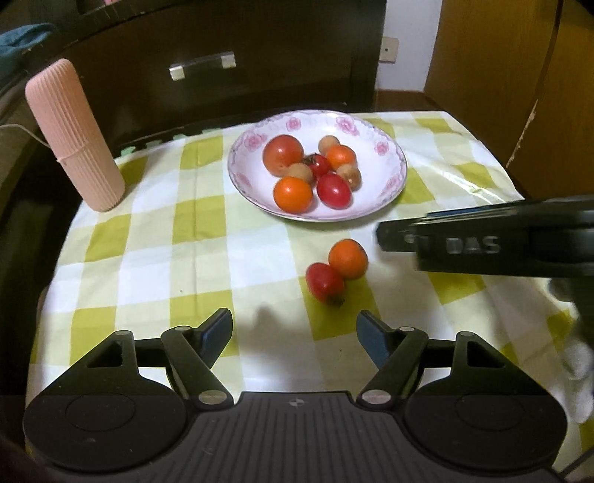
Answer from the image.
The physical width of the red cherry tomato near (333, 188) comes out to 1.2 in.
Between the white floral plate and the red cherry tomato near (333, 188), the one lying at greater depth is the white floral plate.
